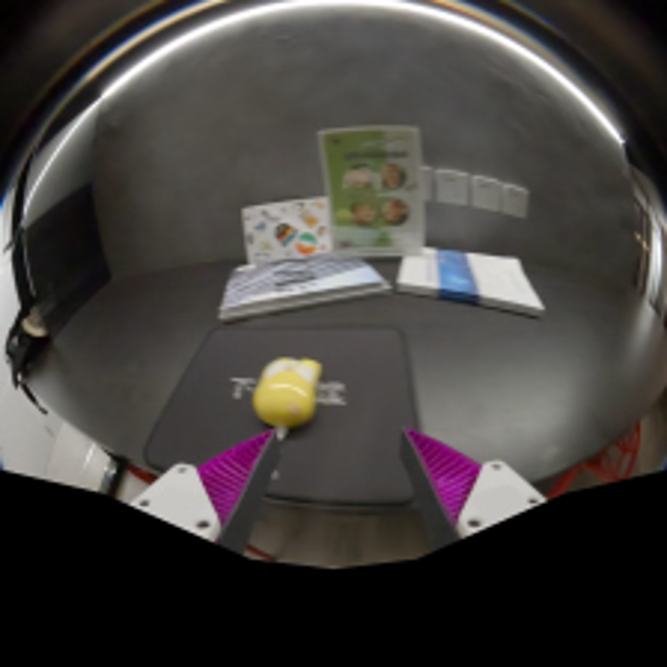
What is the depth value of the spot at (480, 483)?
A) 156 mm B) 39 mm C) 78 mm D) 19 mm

C

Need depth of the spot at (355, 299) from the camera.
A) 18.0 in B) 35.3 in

A

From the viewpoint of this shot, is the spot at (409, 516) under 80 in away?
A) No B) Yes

B

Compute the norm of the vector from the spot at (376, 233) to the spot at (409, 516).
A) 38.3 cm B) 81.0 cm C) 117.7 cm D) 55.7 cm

C

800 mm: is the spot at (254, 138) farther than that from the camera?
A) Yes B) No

B

